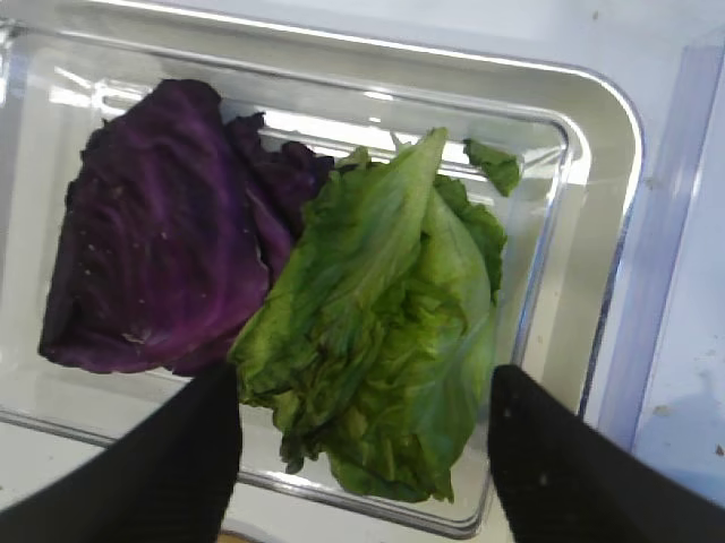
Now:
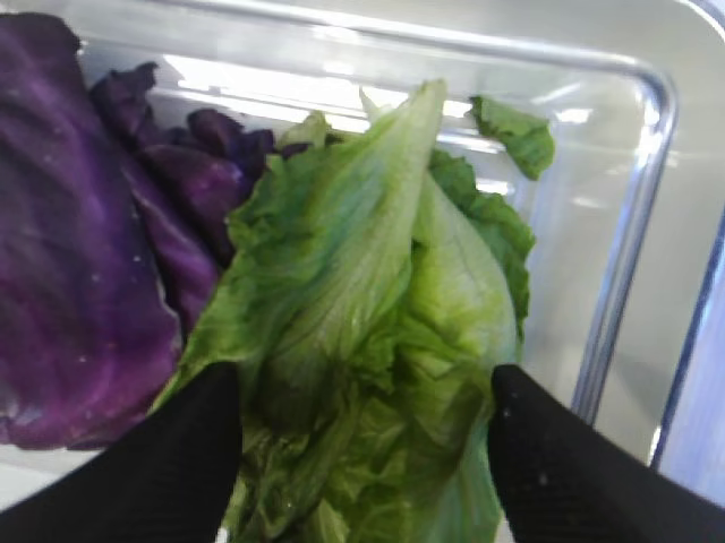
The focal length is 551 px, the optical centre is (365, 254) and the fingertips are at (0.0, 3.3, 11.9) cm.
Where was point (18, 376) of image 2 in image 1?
[159, 306]
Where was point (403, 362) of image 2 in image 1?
[413, 304]
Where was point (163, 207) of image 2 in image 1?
[263, 200]
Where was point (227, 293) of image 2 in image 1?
[298, 253]
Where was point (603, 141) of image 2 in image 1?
[551, 171]
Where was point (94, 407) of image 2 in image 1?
[206, 330]
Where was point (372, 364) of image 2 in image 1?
[393, 304]
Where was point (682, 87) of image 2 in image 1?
[593, 137]
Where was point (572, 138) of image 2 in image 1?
[531, 169]
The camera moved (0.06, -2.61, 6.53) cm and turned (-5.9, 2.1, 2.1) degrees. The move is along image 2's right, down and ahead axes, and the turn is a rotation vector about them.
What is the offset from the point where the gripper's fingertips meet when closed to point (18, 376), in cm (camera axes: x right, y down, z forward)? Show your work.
In image 1: (159, 306)
Lens distortion: small
Without the rotation = (159, 306) rotated by (5.9, -2.1, -2.1) degrees = (138, 257)
Shift in x = 138 - 18 = 120 px
Pixels from centre = 138 - 365 = -227 px
Depth = (focal length · move right - pixels from centre · move ahead) / shift = (551 · 0.06 - (-227) · 6.53) / 120 = (33.06 - (-1482.31)) / 120 = 1515.37 / 120 = 12.6 cm
Right of the camera = (x - centre x) · depth / focal length = (18 - 365) · 12.6 / 551 = -7.9 cm
Down from the camera = (y - centre y) · depth / focal length = (376 - 254) · 12.6 / 551 = 2.8 cm
Offset = (right, down, depth) - fingertips = (-7.9, 2.8, 12.6) - (0.0, 3.3, 11.9) = (-7.9, -0.5, 0.7) cm
Would closing now pinch that exact spot? no
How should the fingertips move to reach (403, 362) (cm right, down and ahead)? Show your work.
In image 1: (413, 304)
Lens distortion: small
Without the rotation = (413, 304) rotated by (5.9, -2.1, -2.1) degrees = (393, 246)
Shift in y = 246 - 362 = -116 px
Pixels from centre = 246 - 254 = -8 px
Depth = (focal length · move down - pixels from centre · move ahead) / shift = (551 · (-2.61) - (-8) · 6.53) / (-116) = (-1438.11 - (-52.24)) / (-116) = -1385.87 / (-116) = 11.9 cm
Right of the camera = (x - centre x) · depth / focal length = (403 - 365) · 11.9 / 551 = 0.8 cm
Down from the camera = (y - centre y) · depth / focal length = (362 - 254) · 11.9 / 551 = 2.3 cm
Offset = (right, down, depth) - fingertips = (0.8, 2.3, 11.9) - (0.0, 3.3, 11.9) = (0.8, -1.0, 0.0) cm
Would closing now pinch that exact spot? yes
